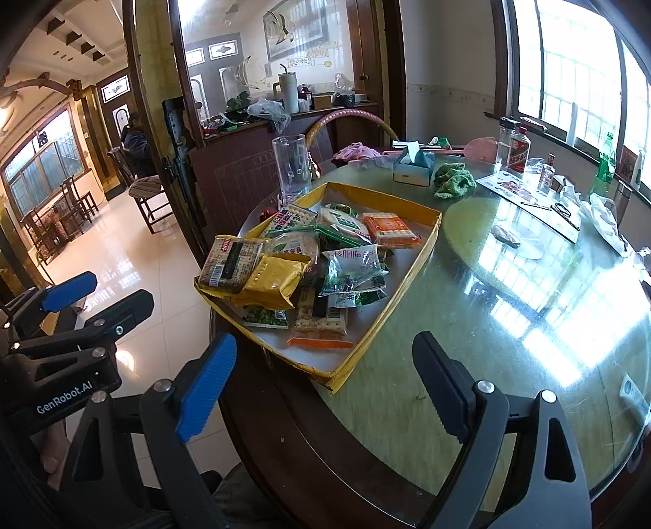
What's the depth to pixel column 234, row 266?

~290 millimeters

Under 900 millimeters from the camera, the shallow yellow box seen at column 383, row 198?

yes

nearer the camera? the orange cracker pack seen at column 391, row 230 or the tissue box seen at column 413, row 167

the orange cracker pack

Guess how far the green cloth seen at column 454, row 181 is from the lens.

~467 millimeters

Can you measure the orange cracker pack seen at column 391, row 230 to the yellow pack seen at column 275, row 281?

~177 millimeters

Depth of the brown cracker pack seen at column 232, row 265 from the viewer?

~292 millimeters

